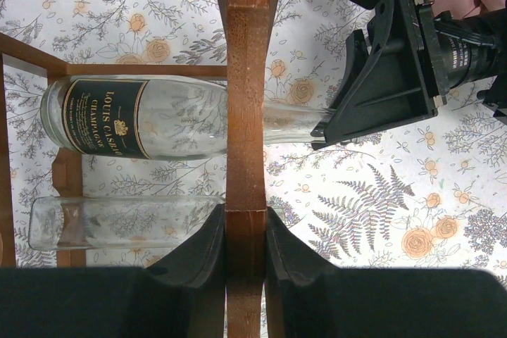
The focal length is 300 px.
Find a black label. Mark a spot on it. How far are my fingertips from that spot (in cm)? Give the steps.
Where the fingertips would meet: pixel (247, 210), depth ≈ 14.9 cm
Black label: pixel (100, 114), depth ≈ 22.0 cm
Forward = object depth - fingertip depth = 22.0 - 14.9 = 7.1 cm
Right of the fingertips ≈ -10.9 cm
Down from the fingertips ≈ -6.1 cm
Straight-line distance = √(forward² + right² + down²) = √(7.1² + (-10.9)² + (-6.1)²) = 14.4 cm
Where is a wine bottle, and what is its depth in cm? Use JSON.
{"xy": [135, 116], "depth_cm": 21.4}
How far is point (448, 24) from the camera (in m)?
0.25
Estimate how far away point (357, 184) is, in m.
0.37
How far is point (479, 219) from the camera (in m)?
0.38
